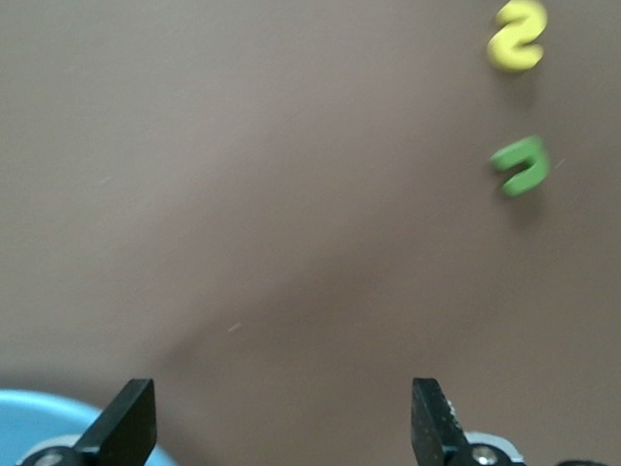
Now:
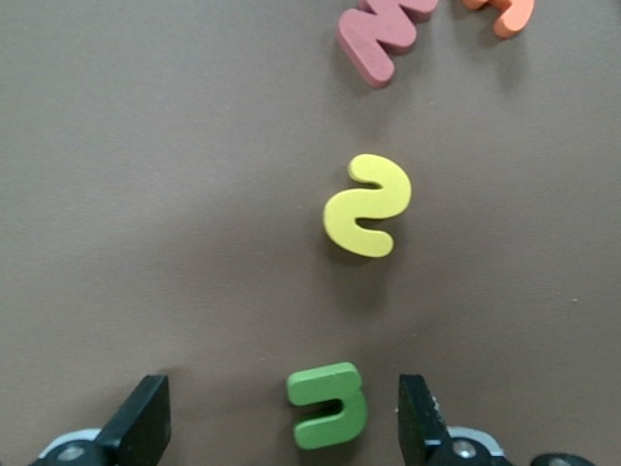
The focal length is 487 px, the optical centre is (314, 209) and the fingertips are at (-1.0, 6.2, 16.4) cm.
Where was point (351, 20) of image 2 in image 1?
out of view
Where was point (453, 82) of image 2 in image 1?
out of view
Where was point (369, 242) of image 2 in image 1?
[524, 58]
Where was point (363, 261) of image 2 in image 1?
[520, 73]
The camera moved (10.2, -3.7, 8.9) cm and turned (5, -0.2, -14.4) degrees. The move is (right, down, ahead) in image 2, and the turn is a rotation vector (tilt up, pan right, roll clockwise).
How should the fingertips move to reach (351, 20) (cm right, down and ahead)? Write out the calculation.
Match in image 1: out of view, so can't triangulate
Estimated depth ≈ 15.4 cm
Right of the camera = (x − centre x) × depth / focal length = (351 − 314) × 15.4 / 487 = 1.2 cm
Down from the camera = (y − centre y) × depth / focal length = (20 − 209) × 15.4 / 487 = -6.0 cm
Offset = (right, down, depth) − fingertips = (1.2, -6.0, 15.4) − (-1.0, 6.2, 16.4) = (2.2, -12.2, -1.0) cm
If I closed now, would that point be between the fingertips? no
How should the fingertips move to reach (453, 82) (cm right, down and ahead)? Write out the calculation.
Match in image 1: out of view, so can't triangulate
Estimated depth ≈ 16.6 cm
Right of the camera = (x − centre x) × depth / focal length = (453 − 314) × 16.6 / 487 = 4.7 cm
Down from the camera = (y − centre y) × depth / focal length = (82 − 209) × 16.6 / 487 = -4.3 cm
Offset = (right, down, depth) − fingertips = (4.7, -4.3, 16.6) − (-1.0, 6.2, 16.4) = (5.7, -10.5, 0.2) cm
If I closed now, would that point be between the fingertips? no
